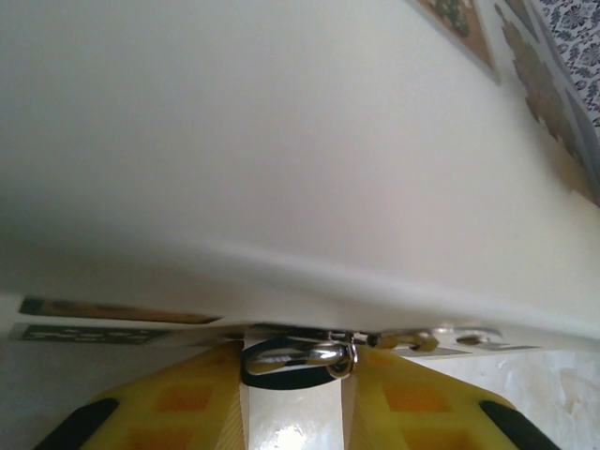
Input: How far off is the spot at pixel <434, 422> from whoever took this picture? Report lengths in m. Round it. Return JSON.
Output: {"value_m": 0.06}
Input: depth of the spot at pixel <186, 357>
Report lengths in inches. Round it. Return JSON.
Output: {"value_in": 4}
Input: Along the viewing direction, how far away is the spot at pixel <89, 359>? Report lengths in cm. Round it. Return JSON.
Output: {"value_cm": 9}
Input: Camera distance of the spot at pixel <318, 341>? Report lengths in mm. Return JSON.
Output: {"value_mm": 76}
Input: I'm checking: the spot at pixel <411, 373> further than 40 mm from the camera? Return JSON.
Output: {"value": true}
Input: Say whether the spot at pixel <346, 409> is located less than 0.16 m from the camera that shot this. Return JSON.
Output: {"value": true}
